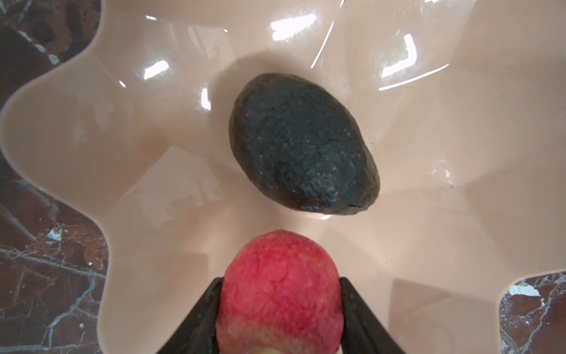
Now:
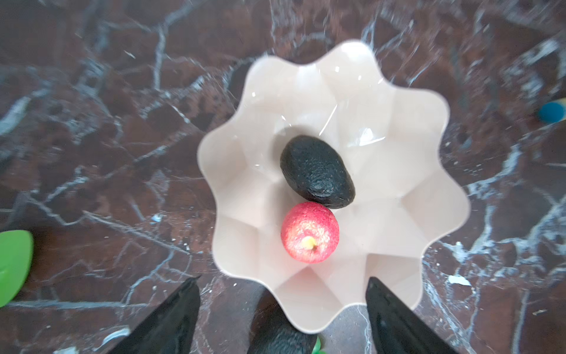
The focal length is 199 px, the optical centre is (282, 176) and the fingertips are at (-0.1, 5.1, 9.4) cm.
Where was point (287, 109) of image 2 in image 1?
[236, 14]
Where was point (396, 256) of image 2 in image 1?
[450, 291]
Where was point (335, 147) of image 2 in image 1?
[341, 95]
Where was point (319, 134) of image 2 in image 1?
[310, 67]
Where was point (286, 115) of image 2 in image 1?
[233, 29]
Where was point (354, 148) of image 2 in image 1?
[380, 93]
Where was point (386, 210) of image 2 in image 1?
[432, 208]
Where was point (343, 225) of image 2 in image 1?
[355, 232]
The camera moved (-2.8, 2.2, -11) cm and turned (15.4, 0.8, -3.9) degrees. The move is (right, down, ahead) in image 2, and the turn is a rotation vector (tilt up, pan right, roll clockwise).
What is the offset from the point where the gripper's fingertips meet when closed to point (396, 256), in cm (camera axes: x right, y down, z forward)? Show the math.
Same point in image 1: (450, 291)
Lens distortion: small
With the camera's turn undone = (450, 291) rotated by (-15.4, -0.8, 3.9) degrees = (473, 391)
Parallax in y = 391 - 256 = 135 px
Pixels from centre = 391 - 176 = 215 px
Depth = (focal length * move down - pixels from centre * move ahead) / parallax = (199 * 2.2 - 215 * (-11)) / 135 = (437.8 - (-2365)) / 135 = 2802.8 / 135 = 20.8 cm
Right of the camera: about 12.0 cm
Down from the camera: about 7.8 cm
Offset = (right, down, depth) - fingertips = (12.0, 7.8, 20.8) - (-0.1, 5.1, 9.4) = (12.1, 2.7, 11.4) cm
Would the fingertips close on that exact spot? no
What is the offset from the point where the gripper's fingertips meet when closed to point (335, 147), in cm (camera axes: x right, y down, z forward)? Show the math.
Same point in image 1: (341, 95)
Lens distortion: small
With the camera's turn undone = (341, 95) rotated by (-15.4, -0.8, 3.9) degrees = (338, 156)
Parallax in y = 156 - 147 = 9 px, too small to triangulate
Depth by eye: about 24.7 cm
Right of the camera: about 6.6 cm
Down from the camera: about -3.3 cm
Offset = (right, down, depth) - fingertips = (6.6, -3.3, 24.7) - (-0.1, 5.1, 9.4) = (6.7, -8.4, 15.3) cm
Would the fingertips close on that exact spot? no
